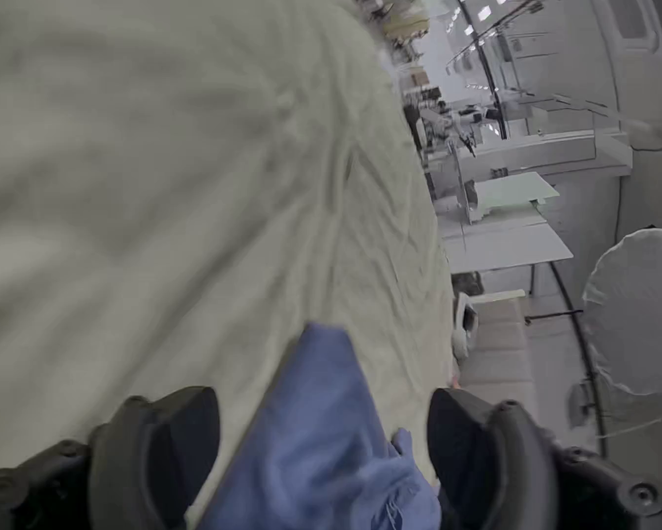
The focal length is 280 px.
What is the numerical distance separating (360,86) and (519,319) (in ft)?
4.126

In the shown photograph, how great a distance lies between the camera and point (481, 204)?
11.845 feet

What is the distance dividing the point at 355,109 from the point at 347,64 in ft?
0.248

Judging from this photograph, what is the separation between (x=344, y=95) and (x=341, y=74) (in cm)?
3.4

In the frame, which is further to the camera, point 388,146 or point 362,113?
point 388,146

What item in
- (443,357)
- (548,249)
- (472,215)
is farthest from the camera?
(472,215)

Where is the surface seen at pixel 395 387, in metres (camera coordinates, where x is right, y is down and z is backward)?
(0.077, 0.146, -0.310)

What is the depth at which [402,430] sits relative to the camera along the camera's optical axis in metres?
0.327

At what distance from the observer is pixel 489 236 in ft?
10.622

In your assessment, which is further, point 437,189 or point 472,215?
point 437,189

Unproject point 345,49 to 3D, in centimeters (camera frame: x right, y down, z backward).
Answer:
(2.1, -29.3, -30.8)

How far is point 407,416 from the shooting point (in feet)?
1.201

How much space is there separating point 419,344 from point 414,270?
13.0 centimetres

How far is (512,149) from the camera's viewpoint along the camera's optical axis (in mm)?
4725

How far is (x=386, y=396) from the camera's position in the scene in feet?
0.909

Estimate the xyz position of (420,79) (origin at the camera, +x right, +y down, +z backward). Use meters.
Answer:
(2.077, -4.290, -5.368)

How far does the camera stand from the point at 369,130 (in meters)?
0.333

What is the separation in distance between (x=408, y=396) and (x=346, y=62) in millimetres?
469

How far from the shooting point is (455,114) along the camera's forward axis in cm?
343.2

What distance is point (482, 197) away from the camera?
12.353ft

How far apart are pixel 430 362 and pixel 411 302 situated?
231 millimetres

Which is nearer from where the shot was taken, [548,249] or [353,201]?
[353,201]

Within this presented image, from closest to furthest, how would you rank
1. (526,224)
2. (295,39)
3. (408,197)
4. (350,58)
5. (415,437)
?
(295,39) → (350,58) → (415,437) → (408,197) → (526,224)
